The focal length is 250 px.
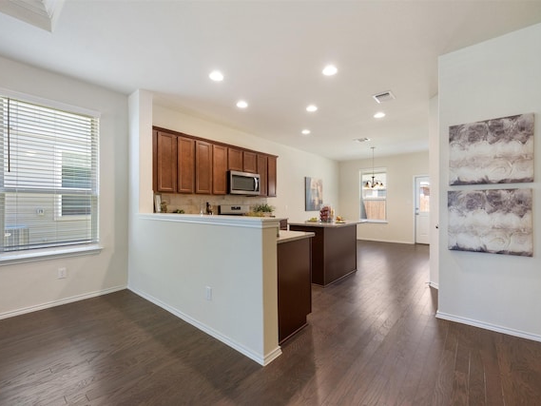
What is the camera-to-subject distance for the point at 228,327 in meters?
2.21

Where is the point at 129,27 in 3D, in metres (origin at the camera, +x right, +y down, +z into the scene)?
(-1.23, -1.54, 2.22)

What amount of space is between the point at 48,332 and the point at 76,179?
178cm

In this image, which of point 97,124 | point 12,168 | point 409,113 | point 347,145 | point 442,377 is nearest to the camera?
point 442,377

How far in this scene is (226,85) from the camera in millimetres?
3242

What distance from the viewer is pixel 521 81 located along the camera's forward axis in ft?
7.16

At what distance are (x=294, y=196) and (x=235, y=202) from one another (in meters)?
2.13

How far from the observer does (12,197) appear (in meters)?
2.83

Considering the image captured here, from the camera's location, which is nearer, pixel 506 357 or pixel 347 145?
pixel 506 357

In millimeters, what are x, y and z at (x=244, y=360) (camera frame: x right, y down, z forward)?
(-197, 1235, 1963)

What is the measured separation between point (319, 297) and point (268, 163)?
3389mm

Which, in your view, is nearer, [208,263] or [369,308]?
[208,263]

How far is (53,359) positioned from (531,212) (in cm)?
417

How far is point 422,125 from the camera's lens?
4.81 m

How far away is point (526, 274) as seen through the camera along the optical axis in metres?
2.17

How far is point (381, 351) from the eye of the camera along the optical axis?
204 cm

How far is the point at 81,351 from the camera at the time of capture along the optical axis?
2148 millimetres

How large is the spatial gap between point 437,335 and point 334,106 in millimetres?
3241

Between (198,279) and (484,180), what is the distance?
9.56ft

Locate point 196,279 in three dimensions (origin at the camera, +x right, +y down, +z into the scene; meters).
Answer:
(-0.74, 0.77, 2.54)

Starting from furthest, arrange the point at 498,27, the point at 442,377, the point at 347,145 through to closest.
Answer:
the point at 347,145 > the point at 498,27 > the point at 442,377

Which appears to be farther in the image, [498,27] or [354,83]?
[354,83]

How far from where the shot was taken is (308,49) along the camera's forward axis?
2.48 m
